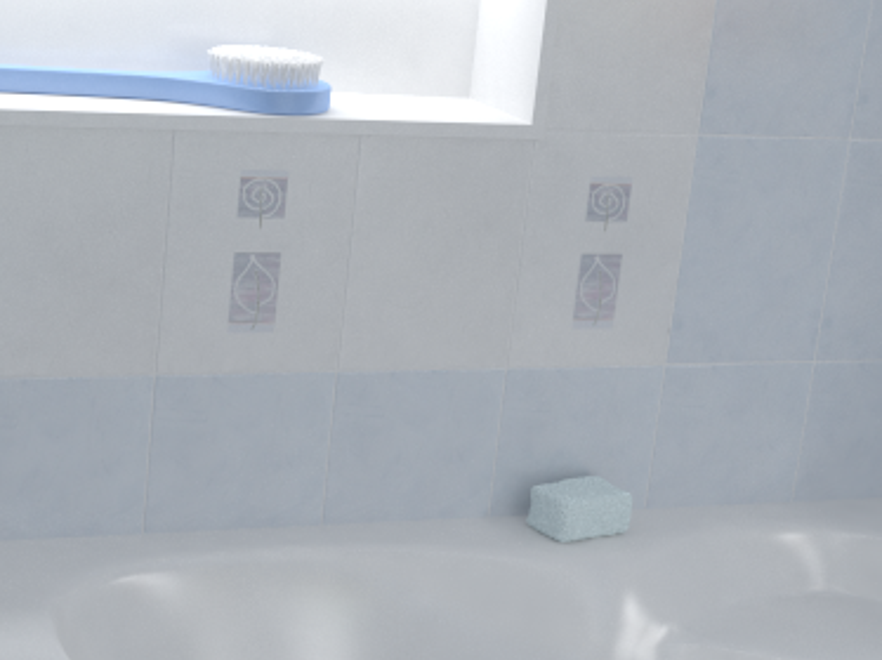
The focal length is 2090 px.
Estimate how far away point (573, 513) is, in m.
2.889
